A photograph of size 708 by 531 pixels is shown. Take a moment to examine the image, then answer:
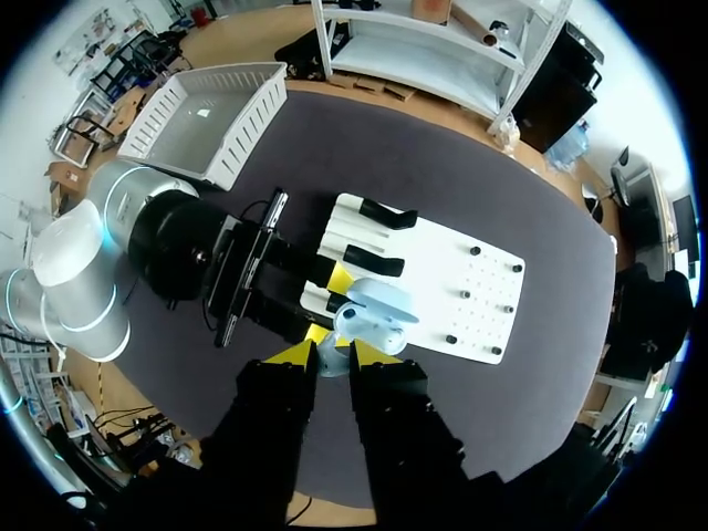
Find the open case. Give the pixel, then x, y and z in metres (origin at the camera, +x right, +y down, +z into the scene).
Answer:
(371, 313), at (0.019, 0.035, 0.143)

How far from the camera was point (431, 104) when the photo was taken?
1174 millimetres

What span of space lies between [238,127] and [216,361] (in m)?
0.337

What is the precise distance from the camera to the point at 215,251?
0.147 metres

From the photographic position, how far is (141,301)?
1.008 feet

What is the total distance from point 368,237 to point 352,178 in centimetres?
9.1

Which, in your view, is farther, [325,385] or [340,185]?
[340,185]

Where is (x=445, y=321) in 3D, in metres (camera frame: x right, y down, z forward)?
(0.134, 0.081, 0.271)

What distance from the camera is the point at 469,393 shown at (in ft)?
0.840

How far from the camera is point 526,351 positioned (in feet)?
0.842

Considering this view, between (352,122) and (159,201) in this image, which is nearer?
(159,201)

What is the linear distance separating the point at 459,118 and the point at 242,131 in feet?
4.676

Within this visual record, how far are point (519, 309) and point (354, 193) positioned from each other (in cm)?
30.2

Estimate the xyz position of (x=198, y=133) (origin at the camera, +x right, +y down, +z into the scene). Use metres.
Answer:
(-0.286, -0.252, 0.360)

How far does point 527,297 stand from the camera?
0.271 meters

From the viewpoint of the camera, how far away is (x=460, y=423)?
24.8cm

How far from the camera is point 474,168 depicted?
309 mm

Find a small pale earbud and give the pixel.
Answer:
(330, 358)

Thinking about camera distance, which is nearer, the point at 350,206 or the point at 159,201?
the point at 159,201
